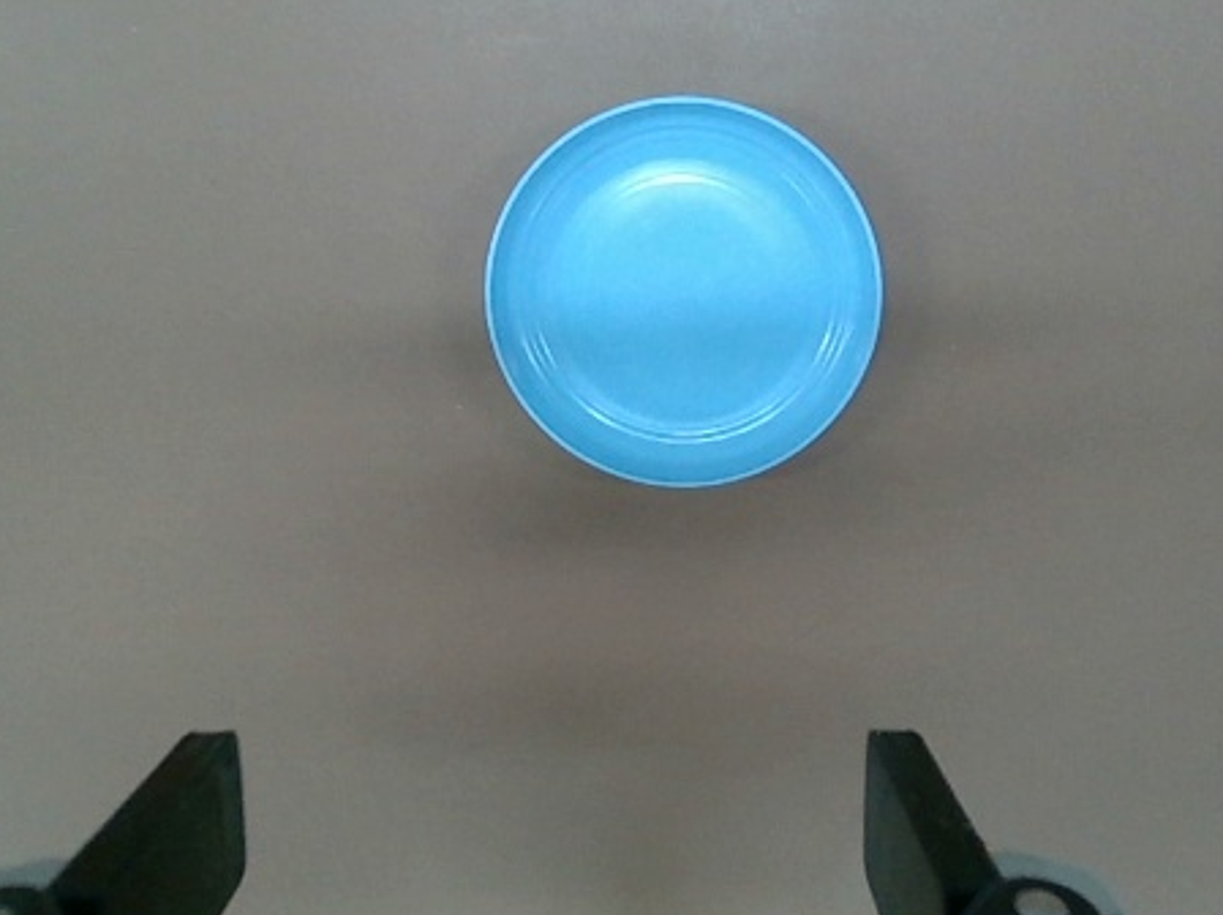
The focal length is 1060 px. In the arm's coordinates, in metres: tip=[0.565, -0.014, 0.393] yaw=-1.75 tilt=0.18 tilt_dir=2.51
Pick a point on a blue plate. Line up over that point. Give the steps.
Blue plate: at (685, 268)
Going straight down, the gripper lands at: (664, 285)
Gap right in the picture: about 0.011 m
Gap up in the picture: about 0.009 m
Picture right, in the arm's axes = (cos(yaw), sin(yaw)) = (cos(-1.75), sin(-1.75)) = (-0.178, -0.984)
Picture up, in the arm's axes = (-sin(yaw), cos(yaw)) = (0.984, -0.178)
Move = gap right * picture right + gap up * picture up = 0.011 * (-0.178, -0.984) + 0.009 * (0.984, -0.178) = (0.007, -0.012) m
Goal = tip + move = (0.565, -0.014) + (0.007, -0.012) = (0.572, -0.026) m
Length of the move = sqrt(0.007^2 + (-0.012)^2) = 0.014 m
Lined up before moving (within 0.02 m)? 0.014 < 0.02, so yes
